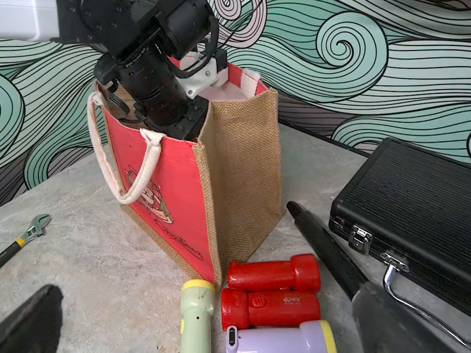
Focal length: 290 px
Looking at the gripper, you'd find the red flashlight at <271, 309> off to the right in this shot.
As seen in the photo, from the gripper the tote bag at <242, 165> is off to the right.
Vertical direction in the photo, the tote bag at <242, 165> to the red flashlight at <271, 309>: down.
